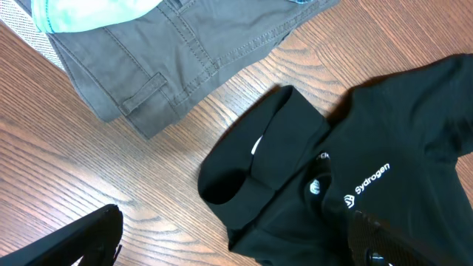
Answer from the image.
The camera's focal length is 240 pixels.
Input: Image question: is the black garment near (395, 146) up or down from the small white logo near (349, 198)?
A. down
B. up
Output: B
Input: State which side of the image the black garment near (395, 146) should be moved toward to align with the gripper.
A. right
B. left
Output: B
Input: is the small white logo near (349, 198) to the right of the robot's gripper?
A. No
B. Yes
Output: B
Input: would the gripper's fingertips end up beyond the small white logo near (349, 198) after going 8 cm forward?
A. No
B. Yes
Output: A
